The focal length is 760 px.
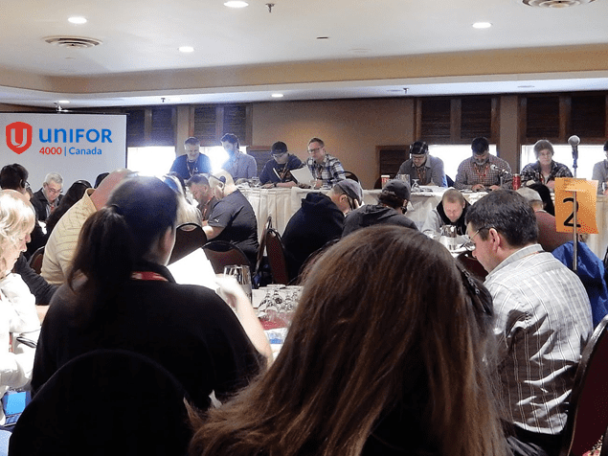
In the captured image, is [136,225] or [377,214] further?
[377,214]

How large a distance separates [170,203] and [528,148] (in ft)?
34.1

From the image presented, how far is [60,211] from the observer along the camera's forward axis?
5.24 m

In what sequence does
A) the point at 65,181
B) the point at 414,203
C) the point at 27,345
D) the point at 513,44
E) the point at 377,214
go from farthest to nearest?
1. the point at 65,181
2. the point at 513,44
3. the point at 414,203
4. the point at 377,214
5. the point at 27,345

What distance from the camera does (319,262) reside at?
3.13 ft

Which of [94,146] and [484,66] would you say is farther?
[94,146]

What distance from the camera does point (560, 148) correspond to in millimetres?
11338

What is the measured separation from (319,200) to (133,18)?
10.6 ft

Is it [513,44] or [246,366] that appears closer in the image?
[246,366]

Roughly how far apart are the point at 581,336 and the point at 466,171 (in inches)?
267

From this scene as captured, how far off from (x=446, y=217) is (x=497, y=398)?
5.82 m

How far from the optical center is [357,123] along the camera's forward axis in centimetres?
1209

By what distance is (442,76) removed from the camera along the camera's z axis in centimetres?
986

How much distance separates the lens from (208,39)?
8.62 m

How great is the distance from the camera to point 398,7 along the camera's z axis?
7.01 metres

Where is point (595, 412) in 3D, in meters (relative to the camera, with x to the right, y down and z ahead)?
(0.80, 0.51, 2.13)

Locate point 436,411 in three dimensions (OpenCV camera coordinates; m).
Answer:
(0.15, 0.21, 0.89)

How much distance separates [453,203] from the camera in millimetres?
6593

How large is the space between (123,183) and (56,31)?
23.0 feet

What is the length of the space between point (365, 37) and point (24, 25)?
12.0ft

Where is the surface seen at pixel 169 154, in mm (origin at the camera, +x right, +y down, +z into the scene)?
(-2370, -1295, 13363)

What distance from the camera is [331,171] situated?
8960mm

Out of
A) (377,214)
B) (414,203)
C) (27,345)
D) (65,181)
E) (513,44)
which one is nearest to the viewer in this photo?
(27,345)
